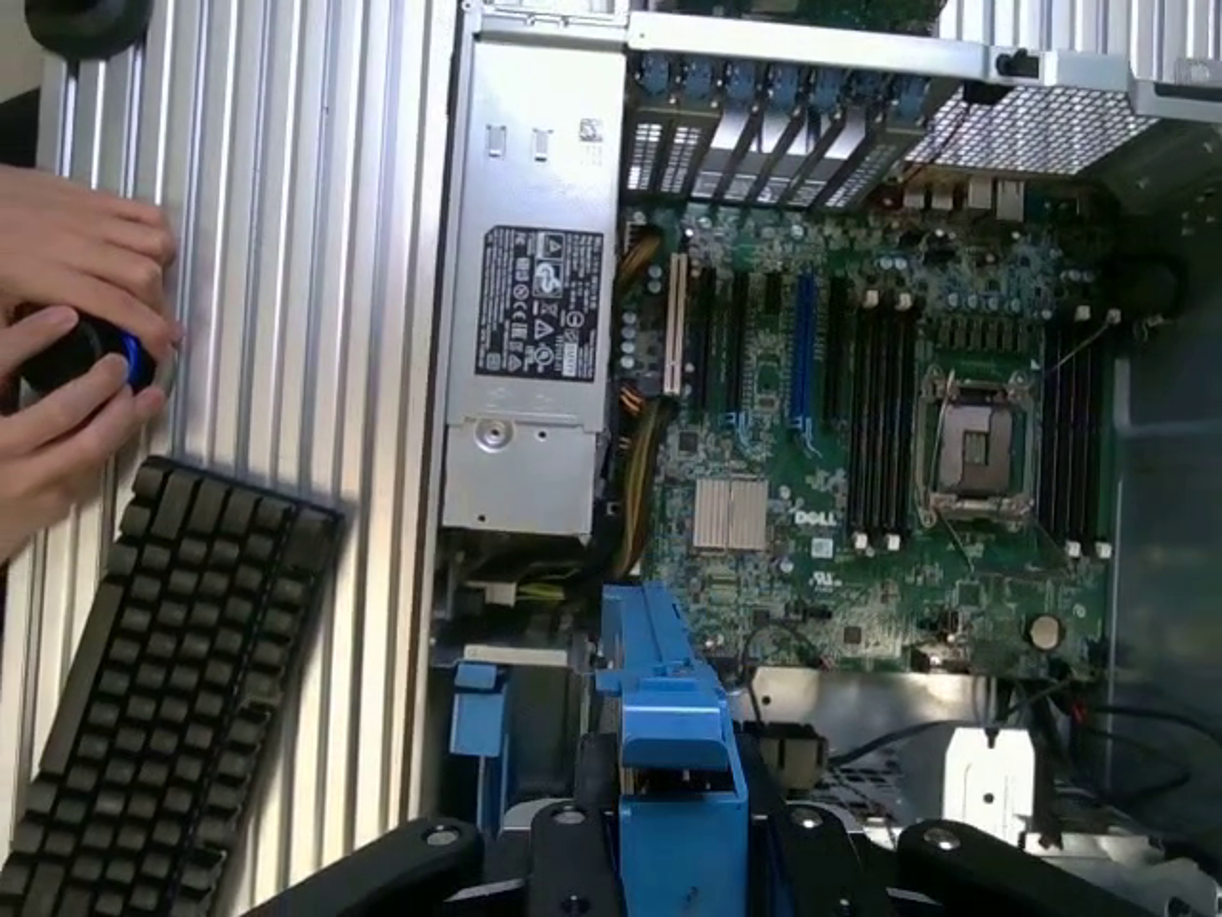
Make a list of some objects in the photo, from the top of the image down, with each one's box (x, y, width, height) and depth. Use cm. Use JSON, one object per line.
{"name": "green motherboard", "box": [617, 206, 498, 470], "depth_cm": 47.2}
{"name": "black round object", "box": [1102, 252, 86, 69], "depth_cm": 45.4}
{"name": "black round object", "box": [19, 315, 138, 80], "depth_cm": 43.0}
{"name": "black keyboard", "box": [0, 458, 342, 459], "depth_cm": 43.9}

